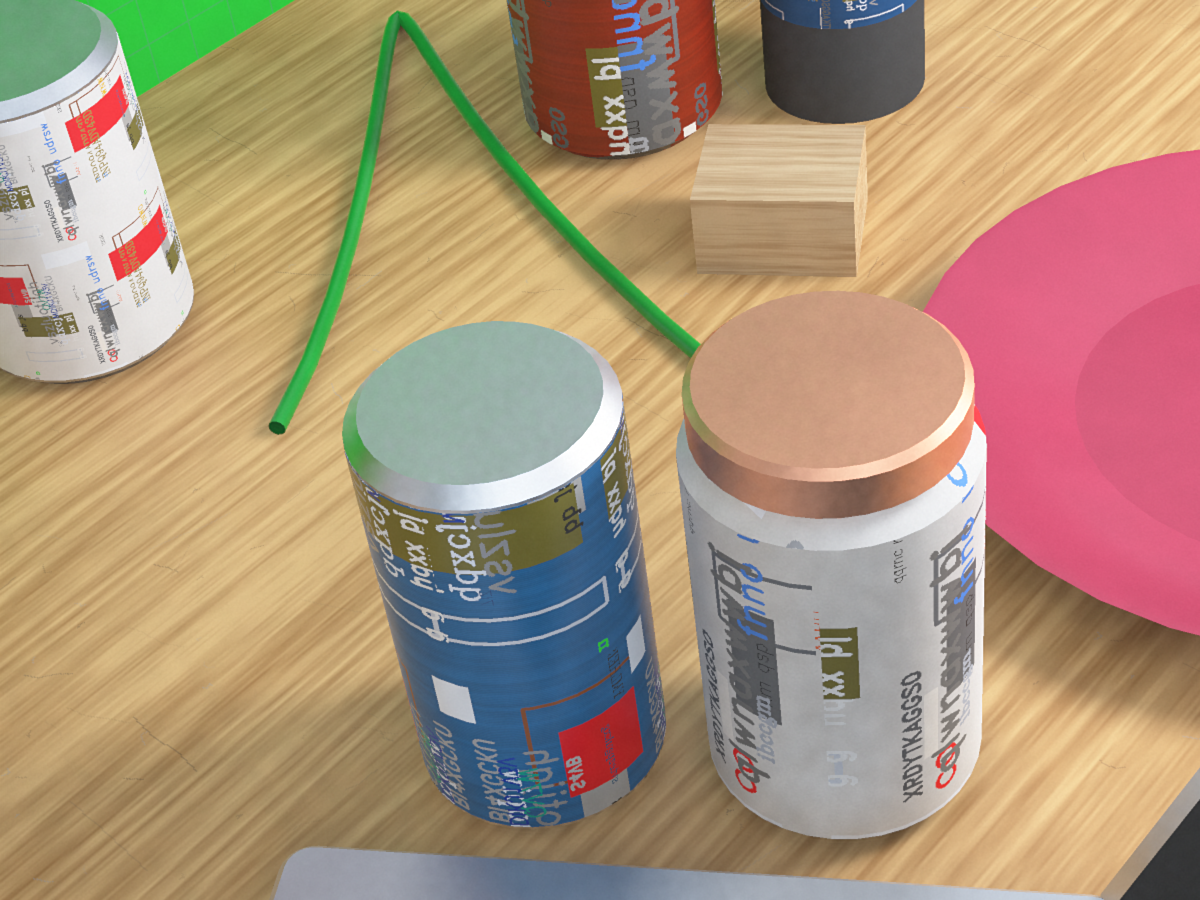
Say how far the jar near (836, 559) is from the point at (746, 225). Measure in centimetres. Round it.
~26 cm
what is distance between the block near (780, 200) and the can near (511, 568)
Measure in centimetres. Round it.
~25 cm
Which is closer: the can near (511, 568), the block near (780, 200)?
The can
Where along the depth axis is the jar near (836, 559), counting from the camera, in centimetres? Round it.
~46 cm
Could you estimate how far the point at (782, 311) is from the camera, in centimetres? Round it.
~49 cm
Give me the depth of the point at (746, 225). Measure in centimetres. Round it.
~70 cm
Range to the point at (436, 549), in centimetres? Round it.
~48 cm
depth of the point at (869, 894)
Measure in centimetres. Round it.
~51 cm
